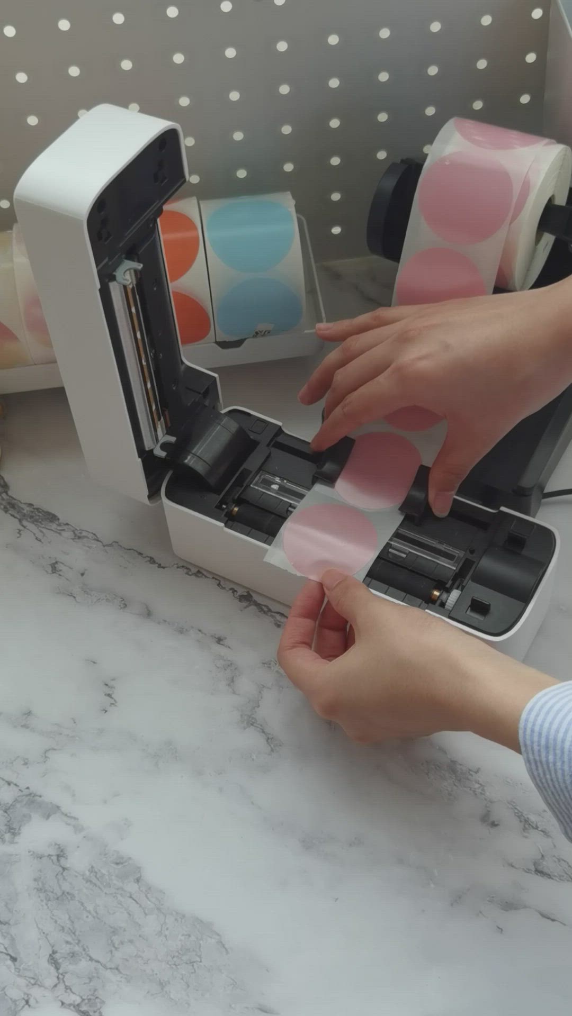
Need the label roll with pink dot seen at (30, 305)'s length.
1. 11.7 cm 2. 24.7 cm 3. 8.0 cm 4. 17.0 cm
3. 8.0 cm
What's the real length of the label roll with blue dot seen at (255, 266), longest dimension?
1. 1.9 cm 2. 4.0 cm 3. 8.2 cm
3. 8.2 cm
In the real world, how wide is the label roll with blue dot seen at (255, 266)?
1. 5.4 cm 2. 1.8 cm 3. 3.1 cm
1. 5.4 cm
Sanity check: how long is the label roll with orange dot seen at (187, 270) really?
1. 4.1 cm 2. 8.1 cm
2. 8.1 cm
The open printer lid seen at (88, 286): how long?
1. 28.7 cm 2. 18.6 cm
2. 18.6 cm
